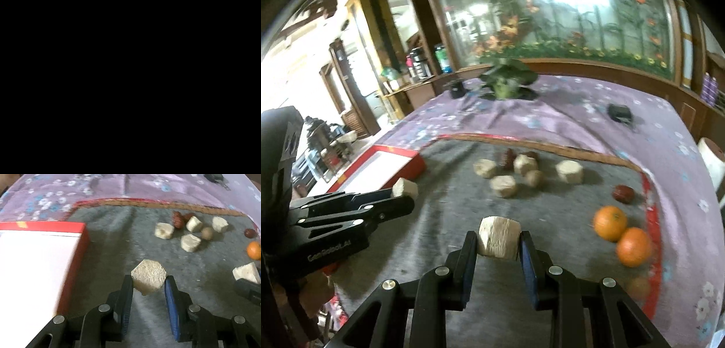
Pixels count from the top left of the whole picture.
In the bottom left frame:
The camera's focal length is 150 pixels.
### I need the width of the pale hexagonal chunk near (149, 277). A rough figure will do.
It's about 3 cm across.

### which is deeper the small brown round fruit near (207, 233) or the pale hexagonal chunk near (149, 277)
The small brown round fruit is further.

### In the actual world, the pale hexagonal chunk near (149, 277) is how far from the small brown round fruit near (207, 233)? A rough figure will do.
About 15 cm apart.

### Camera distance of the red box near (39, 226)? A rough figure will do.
About 19 cm.

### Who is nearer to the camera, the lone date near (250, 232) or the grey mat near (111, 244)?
The grey mat is closer to the camera.

